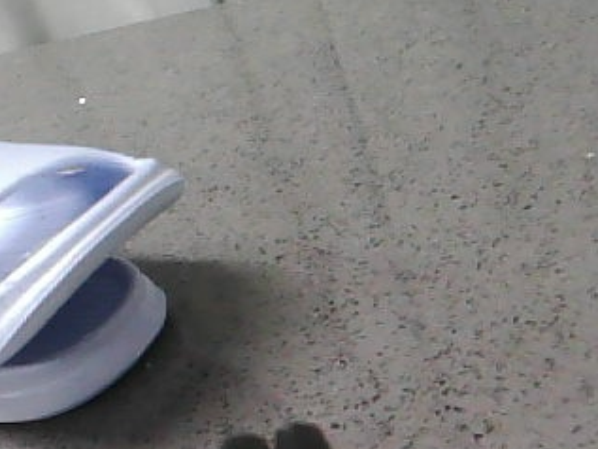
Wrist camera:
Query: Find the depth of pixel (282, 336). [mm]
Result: 327 mm.
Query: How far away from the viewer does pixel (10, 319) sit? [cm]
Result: 25.8 cm.
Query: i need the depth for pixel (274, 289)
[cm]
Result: 35.1 cm.
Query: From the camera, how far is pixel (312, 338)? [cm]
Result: 32.0 cm.
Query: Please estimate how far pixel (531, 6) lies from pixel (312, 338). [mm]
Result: 249 mm.
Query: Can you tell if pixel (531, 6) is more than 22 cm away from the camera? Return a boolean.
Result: True
